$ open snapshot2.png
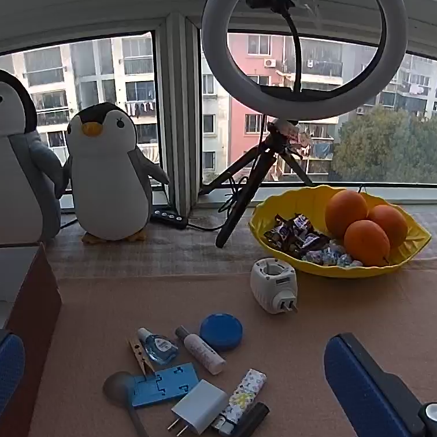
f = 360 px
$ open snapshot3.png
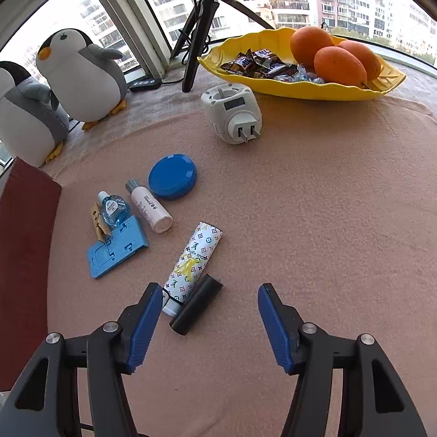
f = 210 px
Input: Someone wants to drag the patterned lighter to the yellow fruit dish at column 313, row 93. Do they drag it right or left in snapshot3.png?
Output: Right.
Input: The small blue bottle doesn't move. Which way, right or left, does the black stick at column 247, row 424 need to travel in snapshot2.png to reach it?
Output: Left.
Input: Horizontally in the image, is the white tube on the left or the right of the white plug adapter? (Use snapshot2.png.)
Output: Left.
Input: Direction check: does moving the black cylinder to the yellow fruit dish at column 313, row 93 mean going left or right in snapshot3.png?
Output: Right.
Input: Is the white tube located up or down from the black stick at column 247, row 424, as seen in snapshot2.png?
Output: Up.
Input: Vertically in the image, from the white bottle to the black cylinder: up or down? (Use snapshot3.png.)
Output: Down.
